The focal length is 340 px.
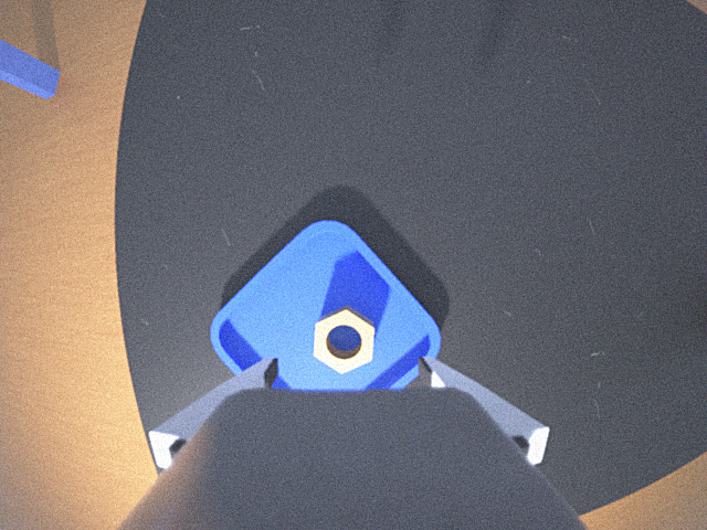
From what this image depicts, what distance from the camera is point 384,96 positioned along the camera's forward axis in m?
0.233

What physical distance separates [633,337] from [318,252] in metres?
0.302

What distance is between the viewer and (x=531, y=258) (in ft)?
0.776

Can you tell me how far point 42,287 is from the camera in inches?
47.96

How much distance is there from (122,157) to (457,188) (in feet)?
0.937

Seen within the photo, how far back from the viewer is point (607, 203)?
23.2 centimetres

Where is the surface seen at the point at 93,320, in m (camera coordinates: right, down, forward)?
(-1.203, 0.258, 1.216)

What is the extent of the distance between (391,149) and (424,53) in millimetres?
91

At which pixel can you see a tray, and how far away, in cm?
(314, 293), 23.9 cm

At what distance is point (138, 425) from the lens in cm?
123.9

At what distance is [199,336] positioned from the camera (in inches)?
9.67

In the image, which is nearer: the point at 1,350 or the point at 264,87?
the point at 264,87

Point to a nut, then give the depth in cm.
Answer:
(340, 356), 22.7 cm

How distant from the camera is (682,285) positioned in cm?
23.3

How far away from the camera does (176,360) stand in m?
0.248

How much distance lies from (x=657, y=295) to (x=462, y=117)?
0.852 feet

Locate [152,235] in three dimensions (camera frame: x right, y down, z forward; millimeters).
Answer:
(-165, -24, 242)
